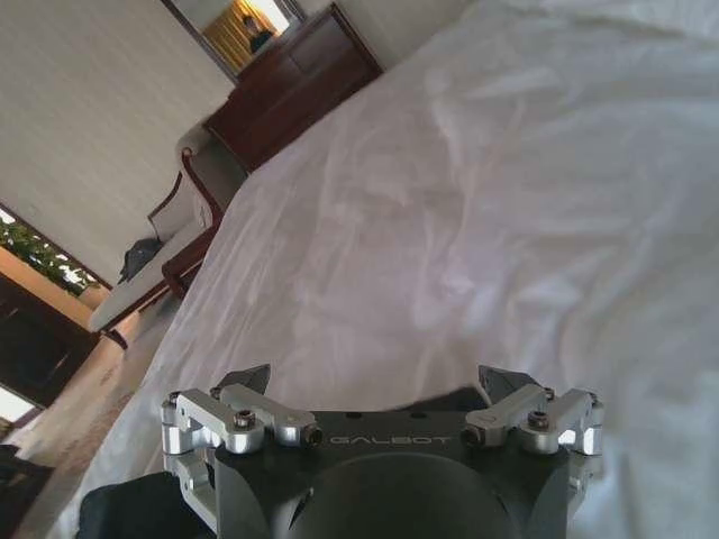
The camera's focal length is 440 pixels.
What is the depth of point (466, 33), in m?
1.07
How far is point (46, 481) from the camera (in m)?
2.80
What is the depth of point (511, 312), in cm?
36.7
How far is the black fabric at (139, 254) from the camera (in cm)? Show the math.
Real span ≈ 45.1 cm
Opposite edges: (120, 273), (156, 238)
Apparent span = √((156 − 120)² + (273 − 238)²) = 50 px
Depth = focal length × real span ÷ apparent span = 440 × 45.1 ÷ 50 = 396.9 cm
